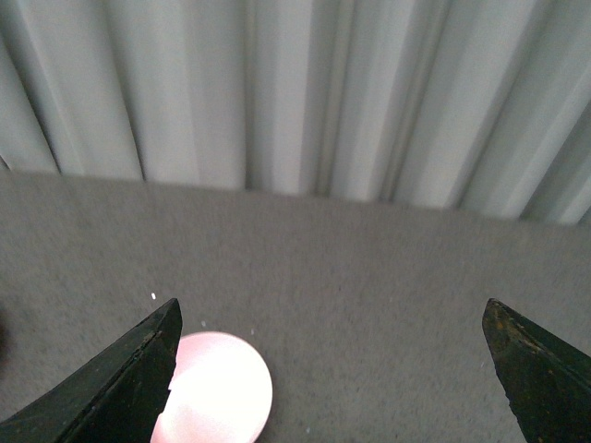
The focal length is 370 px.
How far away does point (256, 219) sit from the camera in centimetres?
54.9

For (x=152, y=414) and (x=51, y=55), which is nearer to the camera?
(x=152, y=414)

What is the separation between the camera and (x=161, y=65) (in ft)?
1.631

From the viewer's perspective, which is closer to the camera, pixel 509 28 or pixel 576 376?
pixel 576 376

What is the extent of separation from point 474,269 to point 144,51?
53.3 cm

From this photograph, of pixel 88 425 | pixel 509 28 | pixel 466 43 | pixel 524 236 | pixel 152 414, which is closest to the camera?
pixel 88 425

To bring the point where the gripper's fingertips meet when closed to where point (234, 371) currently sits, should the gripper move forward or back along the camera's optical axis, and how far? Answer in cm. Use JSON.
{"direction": "forward", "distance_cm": 25.3}

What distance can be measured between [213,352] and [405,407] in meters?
0.194

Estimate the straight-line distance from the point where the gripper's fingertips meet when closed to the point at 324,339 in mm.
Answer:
323

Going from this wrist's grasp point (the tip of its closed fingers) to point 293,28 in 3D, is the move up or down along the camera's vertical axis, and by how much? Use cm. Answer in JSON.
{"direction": "up", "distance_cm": 27.3}

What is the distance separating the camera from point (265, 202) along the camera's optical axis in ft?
1.896

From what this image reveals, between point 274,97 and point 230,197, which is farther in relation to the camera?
point 230,197

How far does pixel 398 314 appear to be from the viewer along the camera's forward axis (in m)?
0.435

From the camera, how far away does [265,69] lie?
51.6 centimetres

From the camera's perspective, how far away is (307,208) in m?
0.575

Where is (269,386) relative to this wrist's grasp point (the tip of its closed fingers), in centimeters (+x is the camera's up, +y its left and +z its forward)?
(-11.9, 3.1, 22.3)

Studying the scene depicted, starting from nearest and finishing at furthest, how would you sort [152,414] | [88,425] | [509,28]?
[88,425]
[152,414]
[509,28]

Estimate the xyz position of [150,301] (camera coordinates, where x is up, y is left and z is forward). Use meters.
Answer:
(-0.089, 0.172, 0.431)

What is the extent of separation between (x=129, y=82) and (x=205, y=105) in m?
0.113

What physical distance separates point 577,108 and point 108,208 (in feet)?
2.278

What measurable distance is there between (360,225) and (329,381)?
0.817ft

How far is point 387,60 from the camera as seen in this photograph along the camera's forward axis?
0.489m

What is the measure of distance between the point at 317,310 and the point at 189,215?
24.3 cm

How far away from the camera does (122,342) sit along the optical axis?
0.080m

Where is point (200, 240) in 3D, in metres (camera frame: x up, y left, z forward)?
(-0.020, 0.132, 0.510)

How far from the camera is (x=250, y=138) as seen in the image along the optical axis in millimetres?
607

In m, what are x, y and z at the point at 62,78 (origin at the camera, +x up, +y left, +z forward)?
(0.202, 0.320, 0.499)
